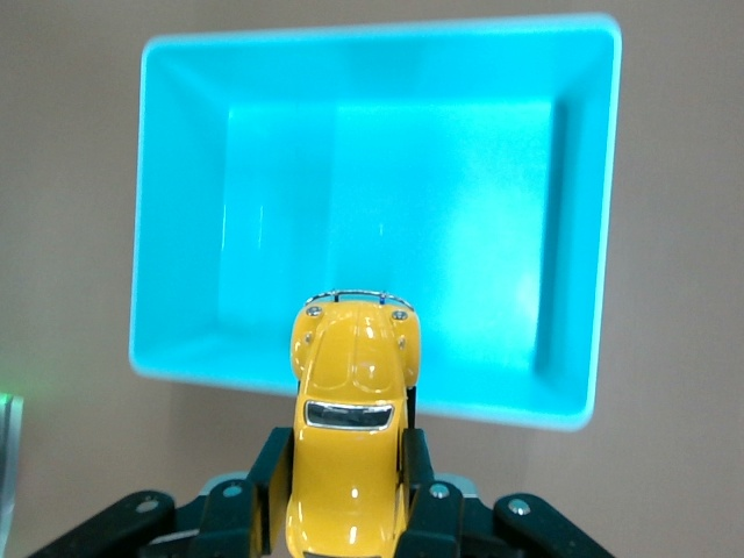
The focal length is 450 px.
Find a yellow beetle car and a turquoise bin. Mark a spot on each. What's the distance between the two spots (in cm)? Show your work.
Yellow beetle car: at (355, 343), depth ~ 15.1 cm
Turquoise bin: at (424, 163), depth ~ 36.7 cm
Difference in the image plane ~ 12.7 cm
Depth difference = 36.7 - 15.1 = 21.6 cm
Total distance = sqrt(difference in the image plane**2 + depth difference**2) = sqrt(12.7**2 + 21.6**2) = 25.1 cm
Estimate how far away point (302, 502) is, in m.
0.137
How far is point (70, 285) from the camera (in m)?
0.455
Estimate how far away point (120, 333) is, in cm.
44.6
